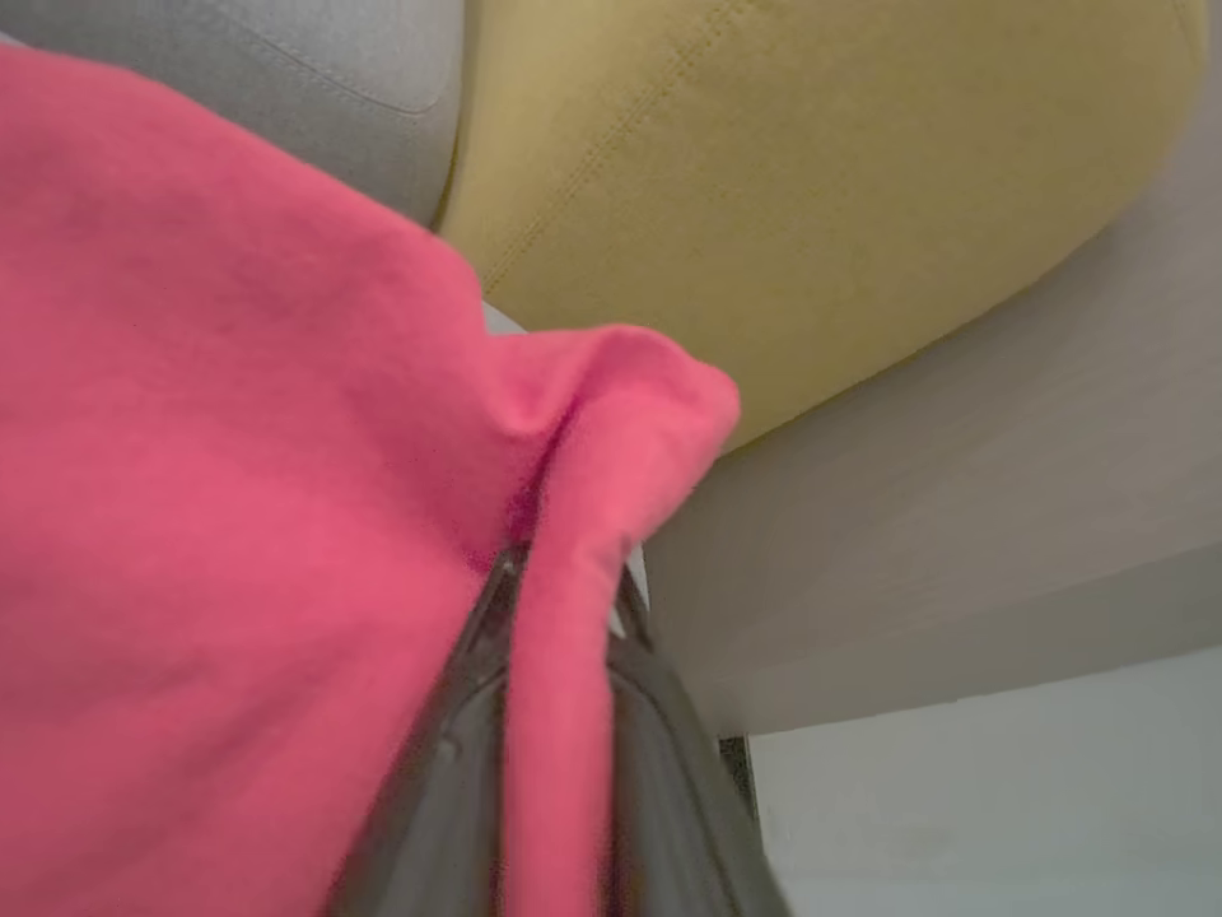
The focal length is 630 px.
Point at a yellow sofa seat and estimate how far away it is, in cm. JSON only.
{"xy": [773, 176], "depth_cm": 32.5}
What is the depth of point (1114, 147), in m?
0.303
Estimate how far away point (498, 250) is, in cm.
40.4
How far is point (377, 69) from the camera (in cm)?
38.9
